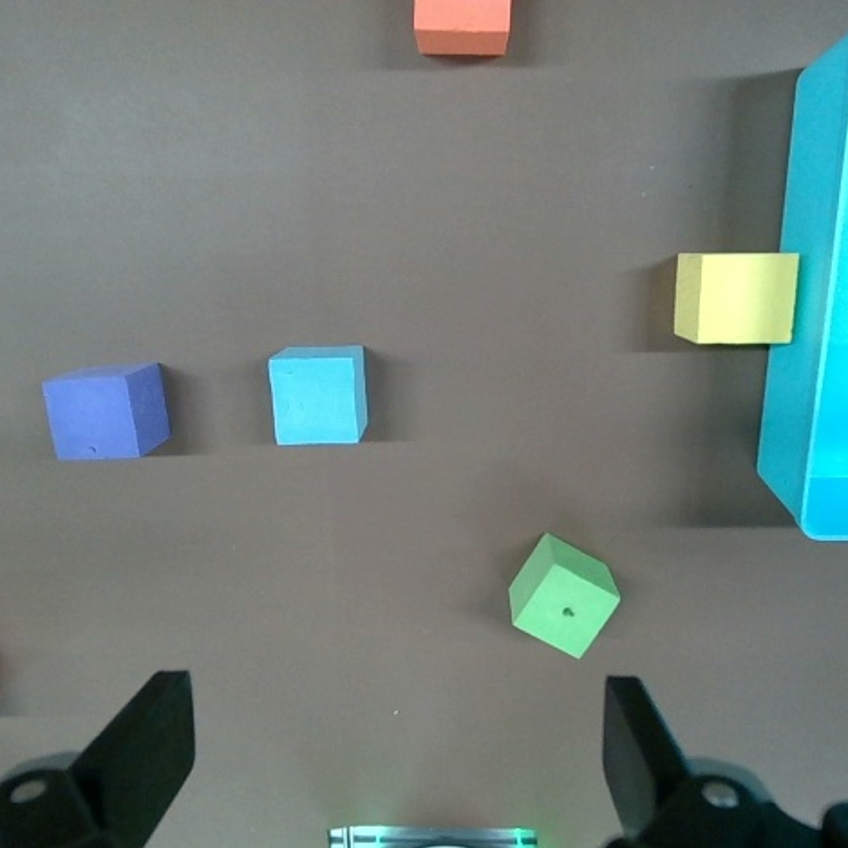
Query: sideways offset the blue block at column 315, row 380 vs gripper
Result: 3.2 inches to the left
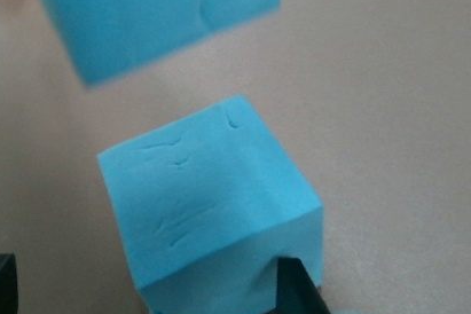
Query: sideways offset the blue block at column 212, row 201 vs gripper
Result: 0.8 inches to the right
